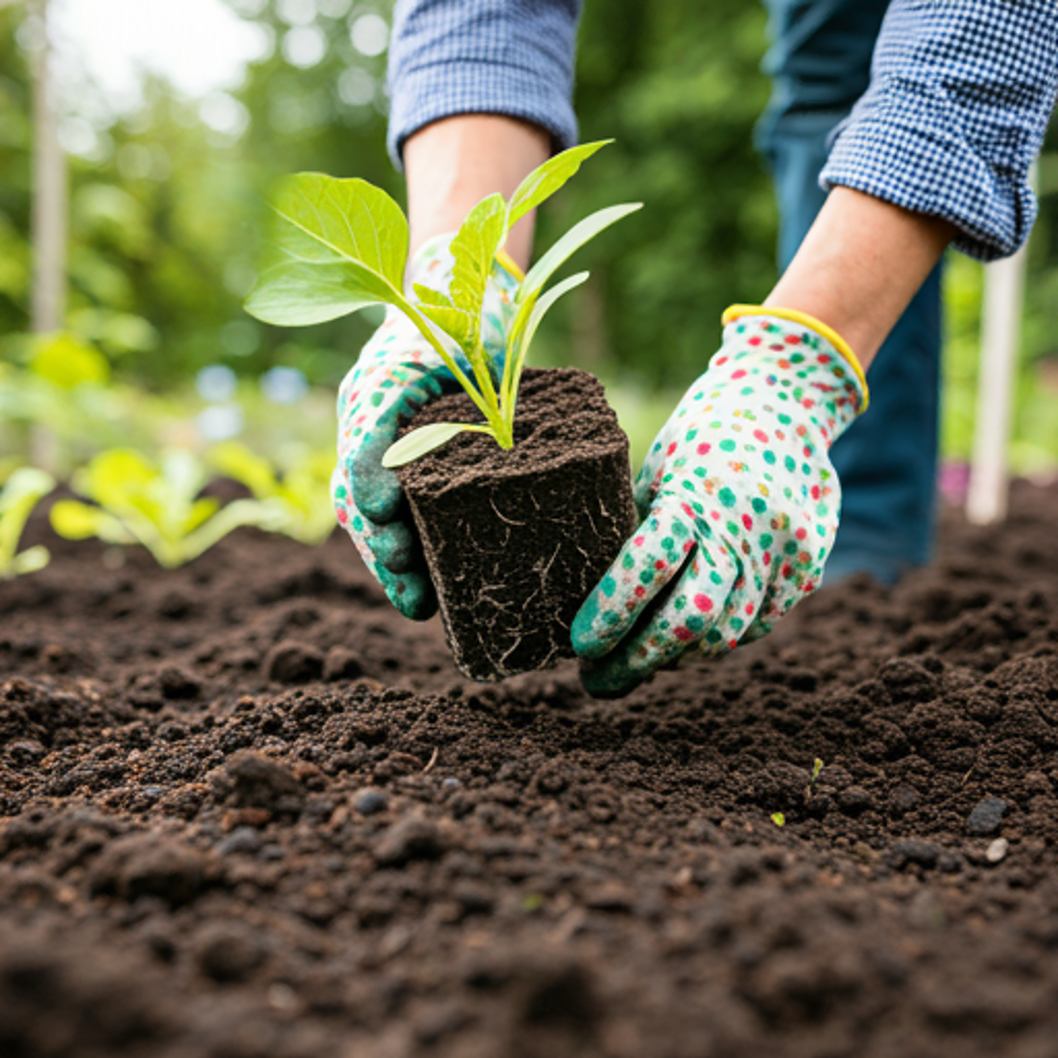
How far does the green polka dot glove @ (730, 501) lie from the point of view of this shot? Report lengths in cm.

64.5 cm.

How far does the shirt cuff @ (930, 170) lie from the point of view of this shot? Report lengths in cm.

66.3 cm.

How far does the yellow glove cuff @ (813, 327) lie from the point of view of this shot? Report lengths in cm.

67.6 cm.

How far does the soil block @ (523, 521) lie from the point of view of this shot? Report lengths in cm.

61.5 cm.

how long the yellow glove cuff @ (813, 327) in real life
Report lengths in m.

0.070 m.

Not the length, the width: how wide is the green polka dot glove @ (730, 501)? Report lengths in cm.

9.1 cm.

